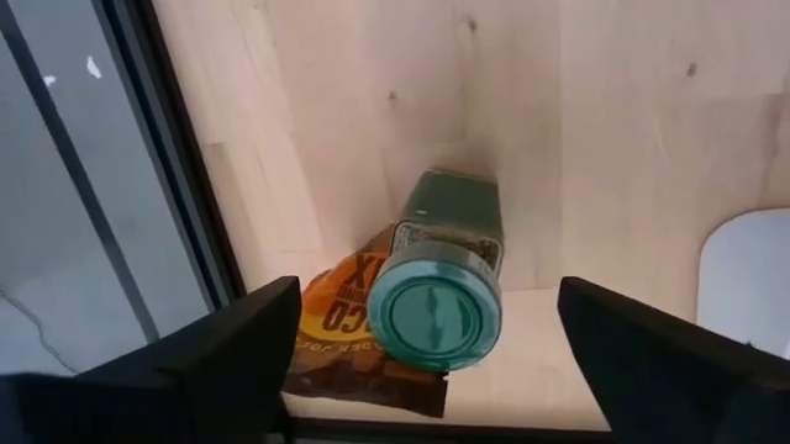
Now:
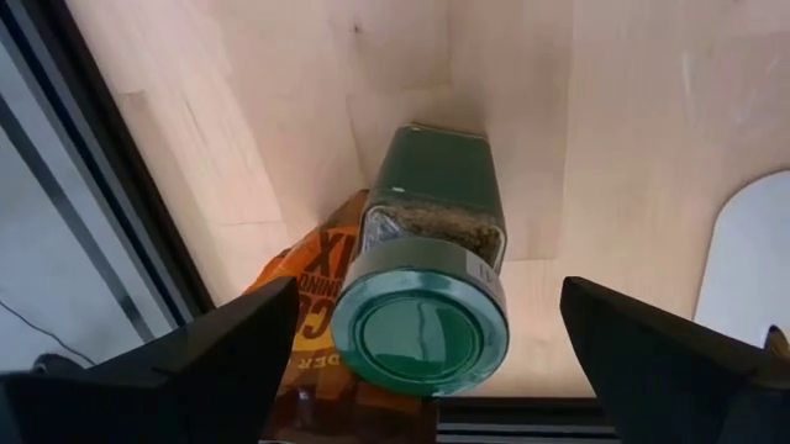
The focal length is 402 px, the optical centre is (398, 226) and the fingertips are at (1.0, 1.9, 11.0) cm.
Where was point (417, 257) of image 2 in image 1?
[433, 252]
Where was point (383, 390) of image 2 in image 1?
[405, 366]
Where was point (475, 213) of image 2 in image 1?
[480, 230]
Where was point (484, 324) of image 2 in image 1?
[482, 306]
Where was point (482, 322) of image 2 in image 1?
[480, 303]
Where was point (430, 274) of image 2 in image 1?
[442, 264]
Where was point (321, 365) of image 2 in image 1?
[356, 349]
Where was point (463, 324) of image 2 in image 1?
[466, 305]
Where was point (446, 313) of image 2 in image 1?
[454, 295]
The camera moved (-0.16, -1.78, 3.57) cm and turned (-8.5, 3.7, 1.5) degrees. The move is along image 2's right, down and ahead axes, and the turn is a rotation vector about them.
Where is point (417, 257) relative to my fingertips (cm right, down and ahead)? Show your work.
Same point in image 1: (433, 252)
Lens distortion: small
Without the rotation = (433, 252) rotated by (8.5, -3.7, -1.5) degrees = (407, 192)
Disparity in y = 192 − 257 = -65 px
Pixels from centre = 192 − 226 = -34 px
Depth = (focal length × move down − pixels from centre × move ahead) / disparity = (402 × (-1.78) − (-34) × 3.57) / (-65) = (-715.56 − (-121.38)) / (-65) = -594.18 / (-65) = 9.1 cm
Right of the camera = (x − centre x) × depth / focal length = (417 − 398) × 9.1 / 402 = 0.4 cm
Down from the camera = (y − centre y) × depth / focal length = (257 − 226) × 9.1 / 402 = 0.7 cm
From the fingertips = (right, down, depth) − fingertips = (0.4, 0.7, 9.1) − (1.0, 1.9, 11.0) = (-0.6, -1.2, -1.9) cm
Between the fingers? maybe
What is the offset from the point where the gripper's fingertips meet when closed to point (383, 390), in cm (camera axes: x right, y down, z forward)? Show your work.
Same point in image 1: (405, 366)
Lens distortion: small
Without the rotation = (405, 366) rotated by (8.5, -3.7, -1.5) degrees = (382, 302)
Disparity in y = 302 − 390 = -88 px
Pixels from centre = 302 − 226 = 76 px
Depth = (focal length × move down − pixels from centre × move ahead) / disparity = (402 × (-1.78) − 76 × 3.57) / (-88) = (-715.56 − 271.32) / (-88) = -986.88 / (-88) = 11.2 cm
Right of the camera = (x − centre x) × depth / focal length = (383 − 398) × 11.2 / 402 = -0.4 cm
Down from the camera = (y − centre y) × depth / focal length = (390 − 226) × 11.2 / 402 = 4.6 cm
From the fingertips = (right, down, depth) − fingertips = (-0.4, 4.6, 11.2) − (1.0, 1.9, 11.0) = (-1.4, 2.7, 0.2) cm
Between the fingers? no
